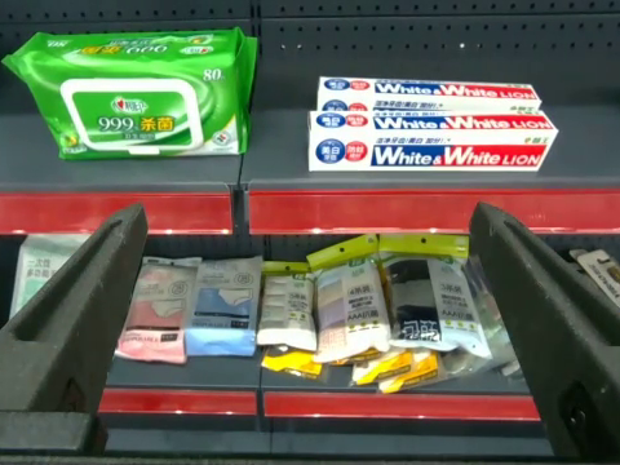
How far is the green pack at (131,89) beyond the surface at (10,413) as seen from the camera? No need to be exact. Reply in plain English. Around 28cm deeper.
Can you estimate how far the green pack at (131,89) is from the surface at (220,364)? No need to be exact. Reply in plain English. 50cm
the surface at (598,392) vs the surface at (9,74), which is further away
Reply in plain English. The surface at (9,74) is the farther one.
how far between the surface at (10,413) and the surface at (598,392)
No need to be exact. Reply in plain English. That's roughly 10cm.
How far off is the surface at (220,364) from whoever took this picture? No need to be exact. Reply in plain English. 70cm.
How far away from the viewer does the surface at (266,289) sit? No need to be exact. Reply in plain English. I'd say 78cm.
